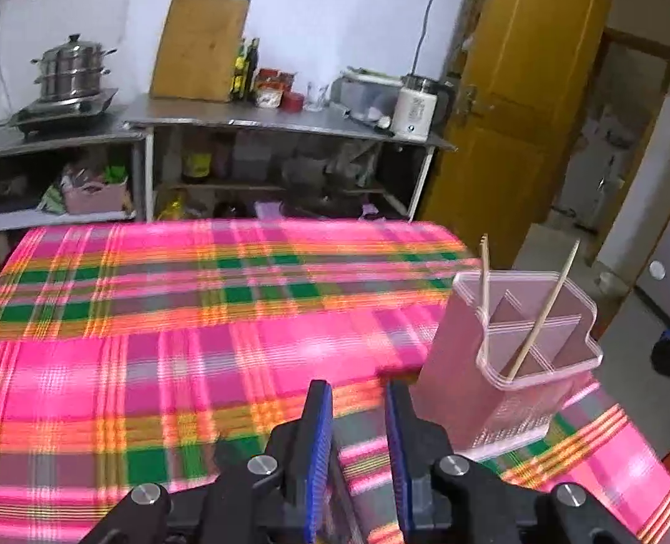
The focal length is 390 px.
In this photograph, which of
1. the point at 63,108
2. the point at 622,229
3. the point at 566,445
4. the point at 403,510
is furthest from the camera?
the point at 622,229

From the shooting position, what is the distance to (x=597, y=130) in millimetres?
2933

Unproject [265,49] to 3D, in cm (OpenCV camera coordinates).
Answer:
(-30.0, -91.5, 137.2)

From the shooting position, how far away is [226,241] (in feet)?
1.779

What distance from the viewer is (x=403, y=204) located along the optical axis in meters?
1.604

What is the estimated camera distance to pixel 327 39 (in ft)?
4.681

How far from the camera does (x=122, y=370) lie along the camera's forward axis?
0.316 metres

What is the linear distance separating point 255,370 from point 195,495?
29.2cm

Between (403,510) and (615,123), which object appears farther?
(615,123)

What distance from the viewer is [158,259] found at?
47.5 cm

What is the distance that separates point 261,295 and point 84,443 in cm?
26.5

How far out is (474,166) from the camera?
1612 millimetres

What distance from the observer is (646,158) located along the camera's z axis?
6.891 feet

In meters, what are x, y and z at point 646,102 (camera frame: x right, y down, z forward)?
(2.677, -1.560, 2.283)

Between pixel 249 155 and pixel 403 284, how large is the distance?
3.820 ft

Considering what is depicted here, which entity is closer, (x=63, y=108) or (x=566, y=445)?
(x=566, y=445)

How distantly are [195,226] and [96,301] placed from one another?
21.7cm

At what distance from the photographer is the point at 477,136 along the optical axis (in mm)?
1522

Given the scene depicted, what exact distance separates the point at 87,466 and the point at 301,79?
5.261 feet

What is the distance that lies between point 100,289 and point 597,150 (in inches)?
163.45

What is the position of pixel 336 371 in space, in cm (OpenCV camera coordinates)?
(0.1, 9.8, 37.2)

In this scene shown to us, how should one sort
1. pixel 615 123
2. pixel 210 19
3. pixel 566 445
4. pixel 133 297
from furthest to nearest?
pixel 615 123 > pixel 210 19 > pixel 133 297 > pixel 566 445

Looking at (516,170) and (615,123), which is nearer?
(516,170)
